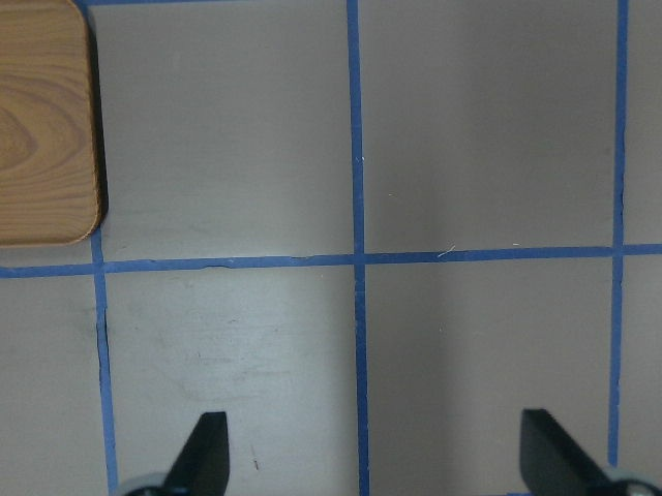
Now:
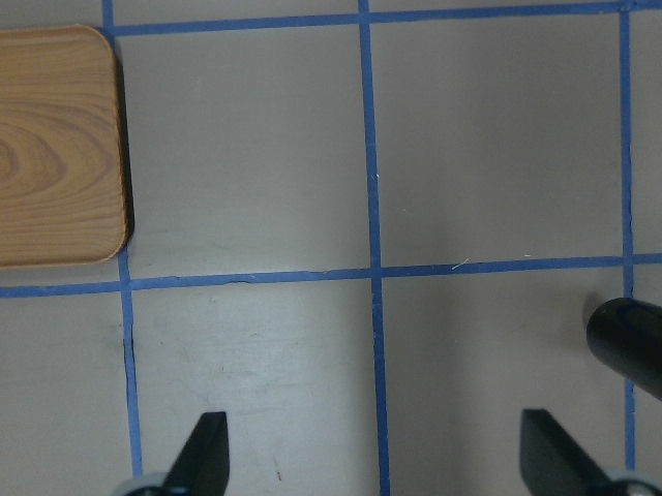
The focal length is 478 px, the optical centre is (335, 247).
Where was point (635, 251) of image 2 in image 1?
[625, 242]
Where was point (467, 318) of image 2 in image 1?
[451, 308]
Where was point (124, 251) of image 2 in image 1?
[97, 232]
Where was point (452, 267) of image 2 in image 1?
[438, 254]
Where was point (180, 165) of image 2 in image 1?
[156, 144]
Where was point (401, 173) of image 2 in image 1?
[388, 156]
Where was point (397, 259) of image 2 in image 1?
[382, 246]
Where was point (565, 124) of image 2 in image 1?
[558, 108]
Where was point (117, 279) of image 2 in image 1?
[90, 261]
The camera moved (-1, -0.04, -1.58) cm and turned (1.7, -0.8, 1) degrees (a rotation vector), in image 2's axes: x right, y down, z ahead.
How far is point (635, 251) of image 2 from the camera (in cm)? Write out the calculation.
In image 1: (625, 242)
Lens distortion: small
With the camera's turn undone = (625, 242) rotated by (-1.7, 0.8, -1) degrees = (634, 251)
Disparity in x = 634 - 635 = -1 px, too small to triangulate
Depth by eye ~ 45.7 cm
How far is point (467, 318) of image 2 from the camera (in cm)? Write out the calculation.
In image 1: (451, 308)
Lens distortion: small
With the camera's turn undone = (451, 308) rotated by (-1.7, 0.8, -1) degrees = (460, 321)
Disparity in x = 460 - 467 = -7 px, too small to triangulate
Depth by eye ~ 46.0 cm
